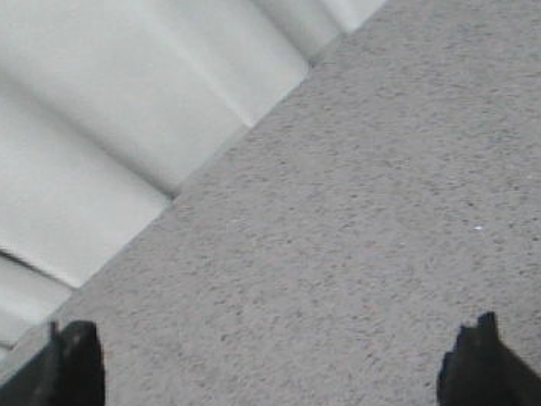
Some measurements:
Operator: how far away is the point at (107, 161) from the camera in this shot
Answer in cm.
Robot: That's 56 centimetres.
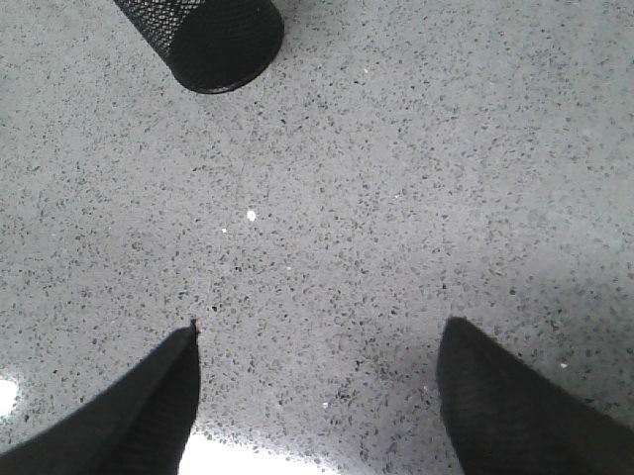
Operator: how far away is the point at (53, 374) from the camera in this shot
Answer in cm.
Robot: That's 27 centimetres.
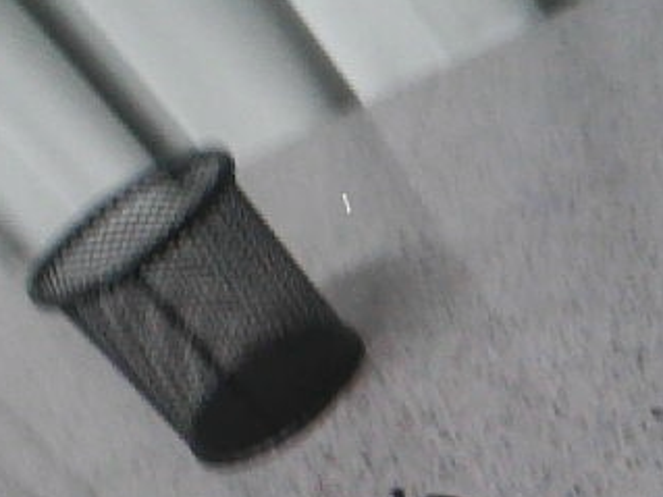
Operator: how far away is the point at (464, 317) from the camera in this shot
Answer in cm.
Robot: That's 39 centimetres.
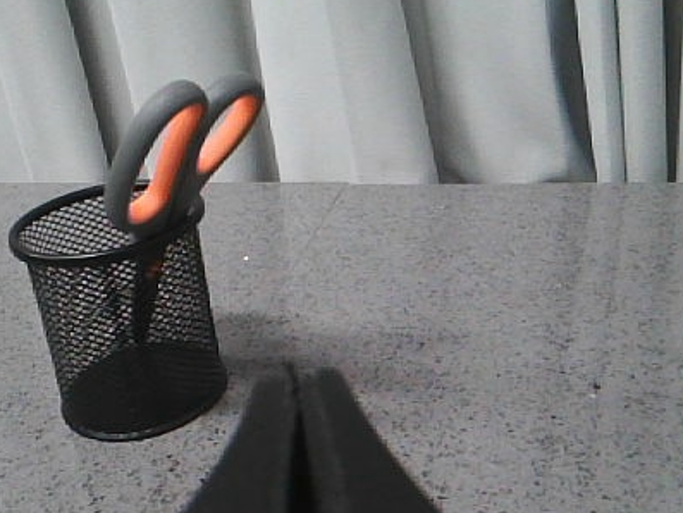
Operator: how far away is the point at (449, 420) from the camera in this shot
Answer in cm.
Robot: That's 38 centimetres.
